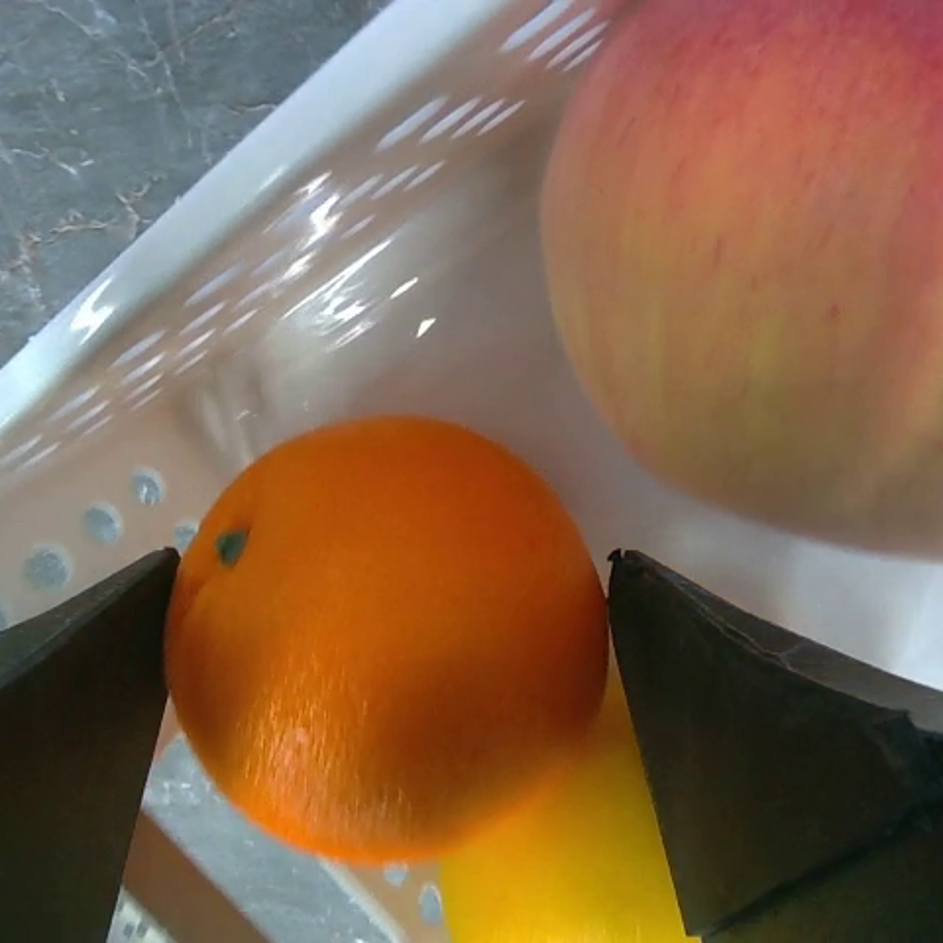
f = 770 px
the food seen at (388, 619) breadth (cm) = 6.7
front-most of the food seen at (388, 619), the white basket seen at (348, 270) = food
distance the food seen at (388, 619) to the white basket seen at (348, 270) (cm) = 7.9
